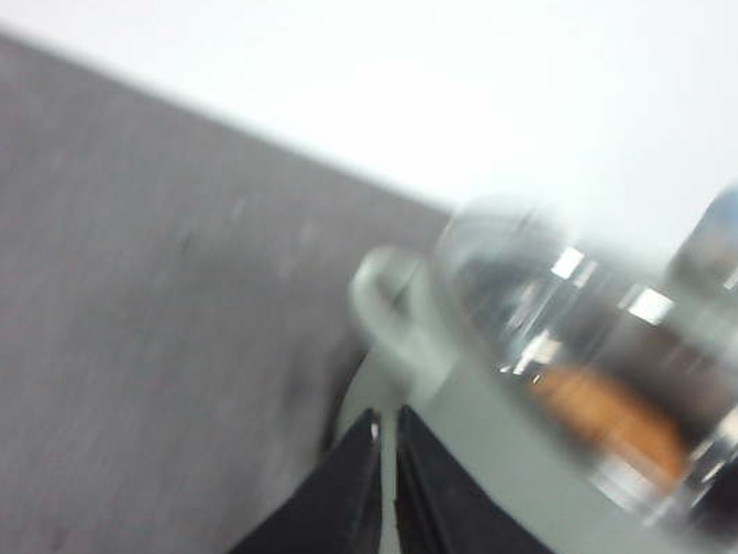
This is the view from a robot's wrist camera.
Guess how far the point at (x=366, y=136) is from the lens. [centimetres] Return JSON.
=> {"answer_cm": 74.1}
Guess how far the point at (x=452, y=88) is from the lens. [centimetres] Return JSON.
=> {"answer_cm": 71.4}
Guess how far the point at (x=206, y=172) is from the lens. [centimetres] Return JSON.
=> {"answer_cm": 59.0}
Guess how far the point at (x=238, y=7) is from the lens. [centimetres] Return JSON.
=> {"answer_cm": 65.6}
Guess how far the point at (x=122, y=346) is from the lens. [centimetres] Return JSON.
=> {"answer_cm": 36.1}
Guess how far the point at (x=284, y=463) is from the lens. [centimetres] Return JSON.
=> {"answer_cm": 33.7}
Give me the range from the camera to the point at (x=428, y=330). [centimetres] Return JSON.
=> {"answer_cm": 26.6}
